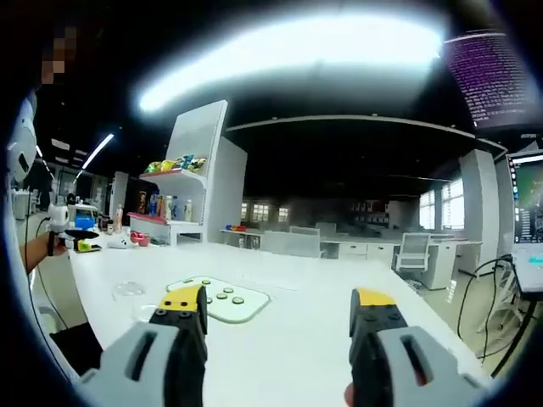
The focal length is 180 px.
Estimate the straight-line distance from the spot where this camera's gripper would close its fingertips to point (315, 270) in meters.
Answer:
0.763

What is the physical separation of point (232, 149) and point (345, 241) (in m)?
2.949

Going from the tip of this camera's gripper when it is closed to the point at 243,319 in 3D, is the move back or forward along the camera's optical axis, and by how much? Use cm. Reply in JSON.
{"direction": "forward", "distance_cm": 21.2}

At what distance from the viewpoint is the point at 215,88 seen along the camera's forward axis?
2236mm

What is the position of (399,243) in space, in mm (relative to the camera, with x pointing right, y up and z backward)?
(1729, -580, -2164)

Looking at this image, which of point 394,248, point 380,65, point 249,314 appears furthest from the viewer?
point 394,248

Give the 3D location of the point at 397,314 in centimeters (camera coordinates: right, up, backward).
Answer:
(5.8, -5.5, -6.2)

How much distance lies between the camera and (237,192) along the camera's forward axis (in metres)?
4.010

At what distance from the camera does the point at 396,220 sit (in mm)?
3866

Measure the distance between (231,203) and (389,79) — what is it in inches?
145.99

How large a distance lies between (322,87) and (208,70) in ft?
5.275

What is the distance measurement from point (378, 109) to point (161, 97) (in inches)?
136.19

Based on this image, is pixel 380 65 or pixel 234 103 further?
pixel 234 103

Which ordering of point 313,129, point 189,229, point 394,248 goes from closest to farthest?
1. point 189,229
2. point 394,248
3. point 313,129

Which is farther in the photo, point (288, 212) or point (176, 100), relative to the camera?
point (288, 212)

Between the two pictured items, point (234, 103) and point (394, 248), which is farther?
point (234, 103)

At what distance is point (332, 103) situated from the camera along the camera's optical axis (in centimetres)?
245.6

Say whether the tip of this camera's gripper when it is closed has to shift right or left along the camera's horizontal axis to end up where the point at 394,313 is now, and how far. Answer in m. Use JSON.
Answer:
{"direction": "right", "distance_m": 0.045}

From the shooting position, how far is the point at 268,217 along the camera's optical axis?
15.336ft

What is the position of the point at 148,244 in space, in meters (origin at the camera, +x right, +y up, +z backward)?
(-0.795, -0.242, -0.835)

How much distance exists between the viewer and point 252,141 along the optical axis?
3.954 metres

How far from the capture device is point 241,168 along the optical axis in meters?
4.133

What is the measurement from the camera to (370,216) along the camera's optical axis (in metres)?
4.055

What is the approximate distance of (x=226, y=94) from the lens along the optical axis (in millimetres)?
2438

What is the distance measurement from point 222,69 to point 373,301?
7.977 feet

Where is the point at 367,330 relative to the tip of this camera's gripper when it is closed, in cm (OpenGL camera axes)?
(2.7, 0.0, 7.0)

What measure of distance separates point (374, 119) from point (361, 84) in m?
0.614
